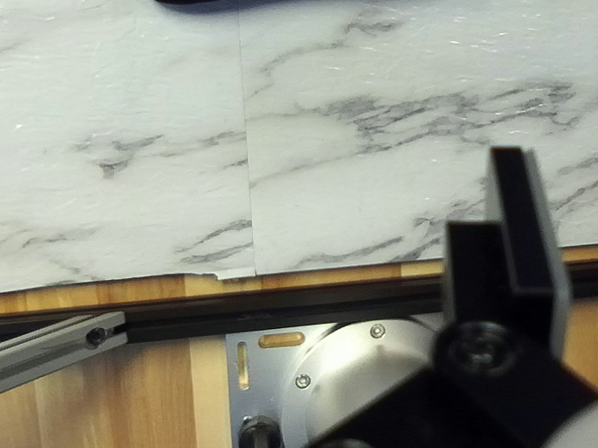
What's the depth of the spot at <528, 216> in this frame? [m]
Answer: 0.119 m.
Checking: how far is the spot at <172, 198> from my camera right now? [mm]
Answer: 554 mm.
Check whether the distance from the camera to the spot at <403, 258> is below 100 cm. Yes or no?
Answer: Yes.
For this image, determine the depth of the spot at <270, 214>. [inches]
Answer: 22.1 in.
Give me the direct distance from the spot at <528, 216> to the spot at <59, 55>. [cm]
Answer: 45.2 cm.
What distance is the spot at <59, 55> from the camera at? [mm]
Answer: 530 mm.
